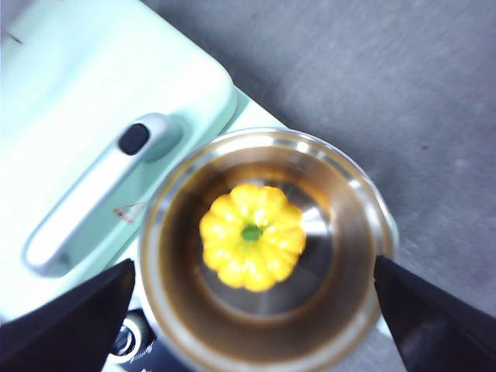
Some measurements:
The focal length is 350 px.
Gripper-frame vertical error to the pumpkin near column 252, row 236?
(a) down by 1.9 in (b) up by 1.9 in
a
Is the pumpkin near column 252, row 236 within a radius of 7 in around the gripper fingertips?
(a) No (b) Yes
b
